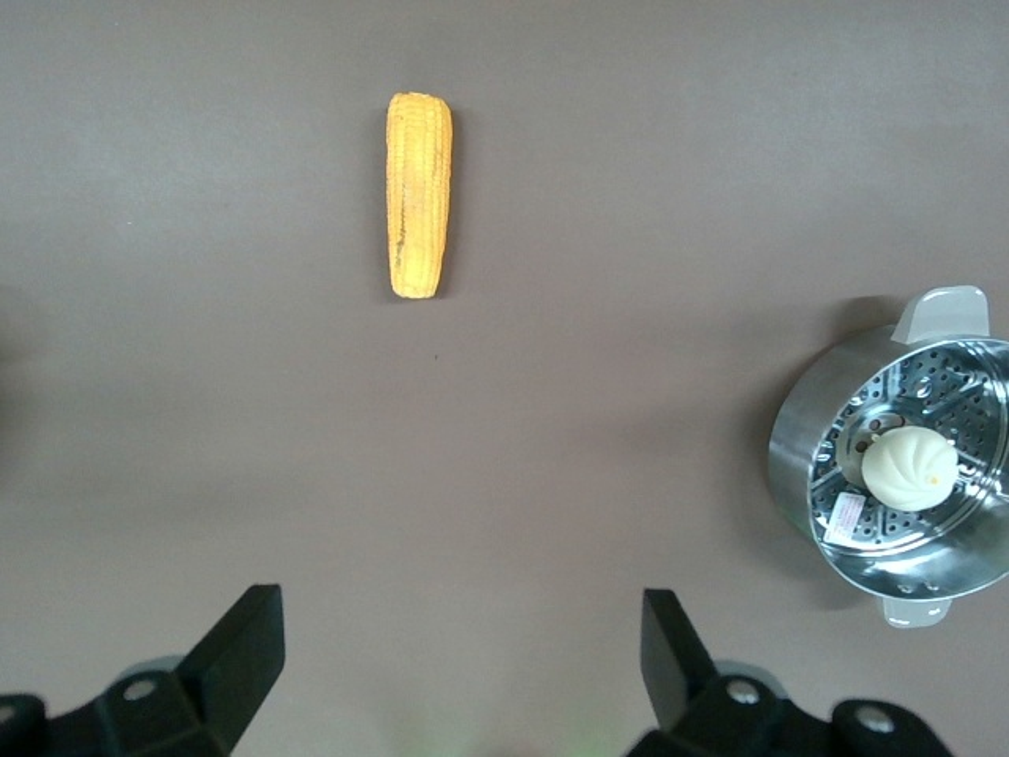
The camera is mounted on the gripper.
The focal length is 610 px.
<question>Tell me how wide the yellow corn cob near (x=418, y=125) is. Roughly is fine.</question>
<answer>roughly 2 in</answer>
